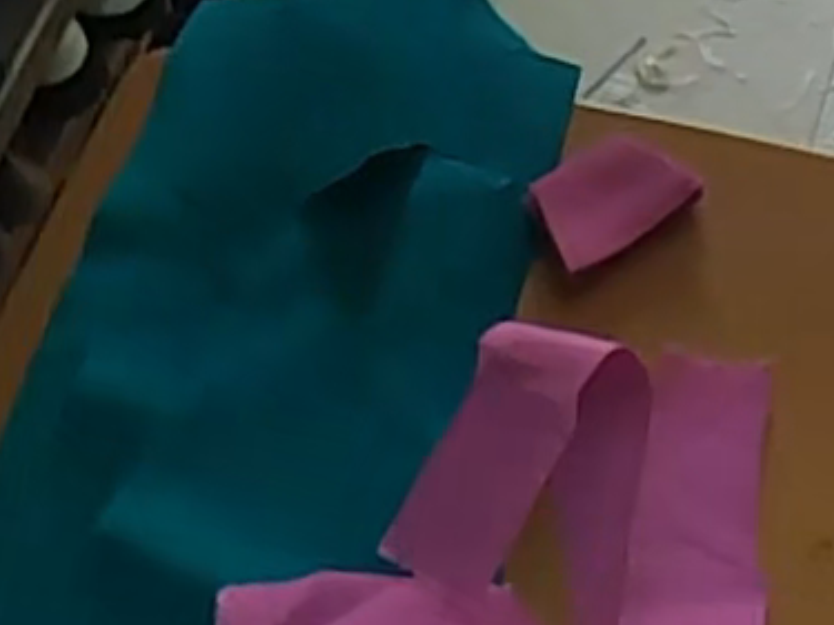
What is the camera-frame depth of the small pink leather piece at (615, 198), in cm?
72.8
